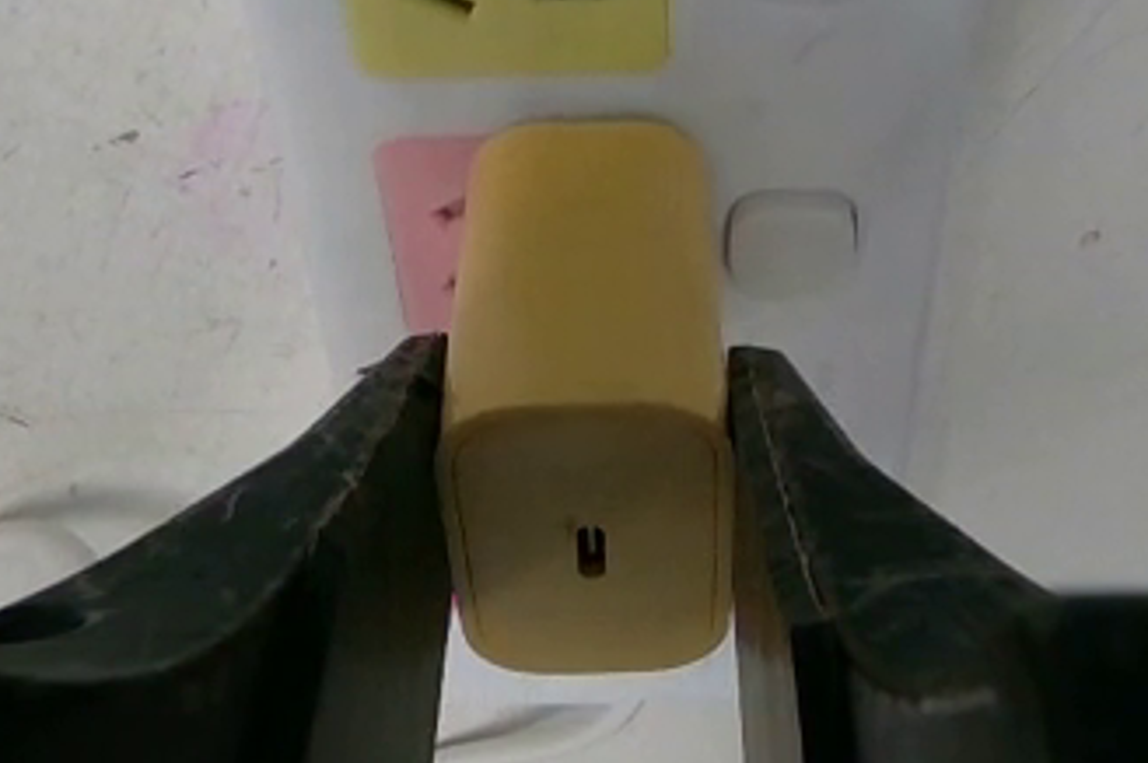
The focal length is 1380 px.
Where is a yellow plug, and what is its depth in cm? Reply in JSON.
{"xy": [586, 446], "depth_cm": 12.8}
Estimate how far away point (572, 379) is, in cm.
12.7
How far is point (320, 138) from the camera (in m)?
0.16
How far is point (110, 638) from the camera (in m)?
0.07
